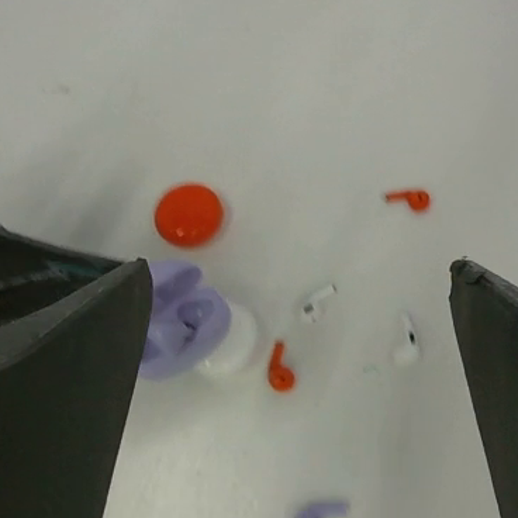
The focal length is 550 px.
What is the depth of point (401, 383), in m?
0.340
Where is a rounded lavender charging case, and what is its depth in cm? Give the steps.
Pixel: (189, 316)
Opposite edges: (182, 372), (191, 265)
Span in the image = sqrt((191 - 182)^2 + (372 - 265)^2) = 107 px
Actual span: about 4.7 cm
Distance from the camera = focal length * actual span / span in the image = 550 * 4.7 / 107 = 24.2 cm
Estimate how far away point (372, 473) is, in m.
0.317
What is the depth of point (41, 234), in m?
0.410
